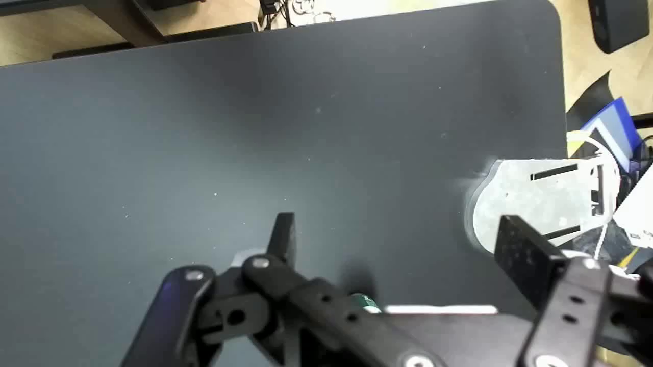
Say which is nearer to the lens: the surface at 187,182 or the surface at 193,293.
Looking at the surface at 187,182 and the surface at 193,293, the camera sits closer to the surface at 193,293.
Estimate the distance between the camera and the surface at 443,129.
Along the camera's viewing axis, the surface at 443,129 is 23.9 inches out.
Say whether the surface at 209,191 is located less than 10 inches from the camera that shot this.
No
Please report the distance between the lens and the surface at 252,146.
The estimated depth of the surface at 252,146 from the camera is 21.4 inches.
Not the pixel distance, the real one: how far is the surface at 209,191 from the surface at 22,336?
As the crow flies, the surface at 209,191 to the surface at 22,336 is 12.5 inches.
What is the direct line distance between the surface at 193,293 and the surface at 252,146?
From the surface at 193,293 to the surface at 252,146 it is 18.1 inches.
